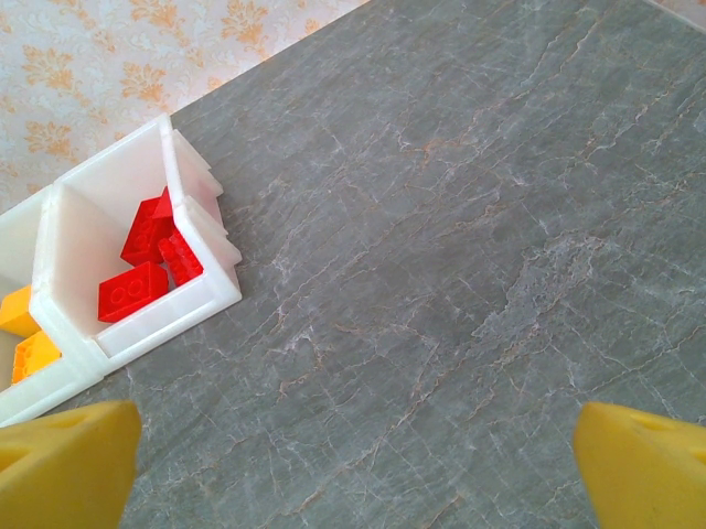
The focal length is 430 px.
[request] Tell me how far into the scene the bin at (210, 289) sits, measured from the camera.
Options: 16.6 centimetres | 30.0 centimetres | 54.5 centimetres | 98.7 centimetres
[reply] 30.0 centimetres
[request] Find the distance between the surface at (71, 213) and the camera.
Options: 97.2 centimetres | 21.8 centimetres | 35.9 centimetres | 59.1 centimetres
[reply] 35.9 centimetres
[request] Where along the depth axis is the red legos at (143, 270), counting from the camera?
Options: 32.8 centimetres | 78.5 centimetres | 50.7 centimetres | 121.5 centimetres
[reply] 32.8 centimetres
